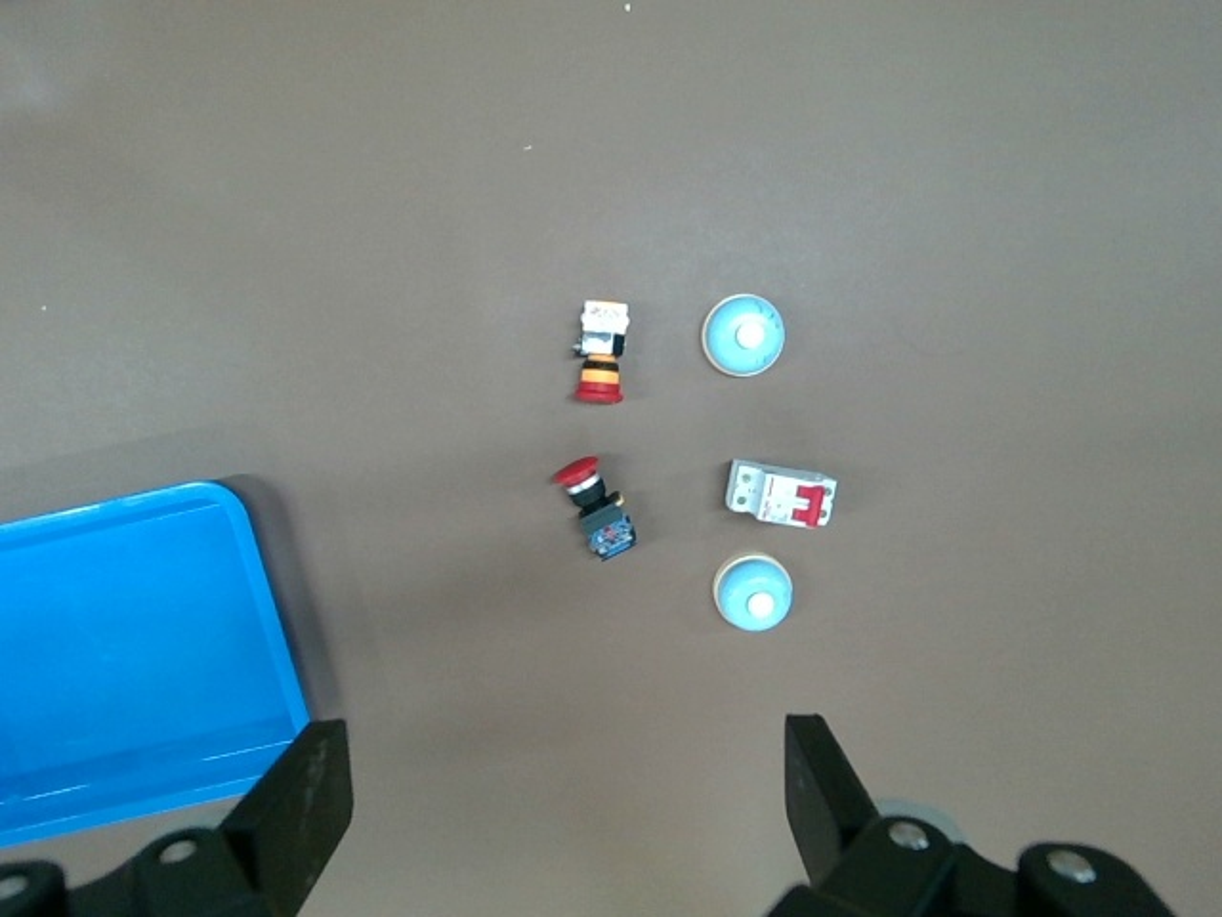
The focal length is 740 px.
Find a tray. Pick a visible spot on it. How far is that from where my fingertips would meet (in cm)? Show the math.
Where the fingertips would meet: at (566, 730), depth ≈ 16.4 cm
Tray: at (149, 688), depth ≈ 62.8 cm
Ahead = object depth − fingertip depth = 62.8 − 16.4 = 46.4 cm
Right of the fingertips ≈ -38.8 cm
Down from the fingertips ≈ 13.5 cm
Distance = √(ahead² + right² + down²) = √(46.4² + (-38.8)² + 13.5²) = 62.0 cm
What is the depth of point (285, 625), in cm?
62.4
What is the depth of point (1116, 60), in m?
0.56
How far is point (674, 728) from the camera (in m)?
0.64
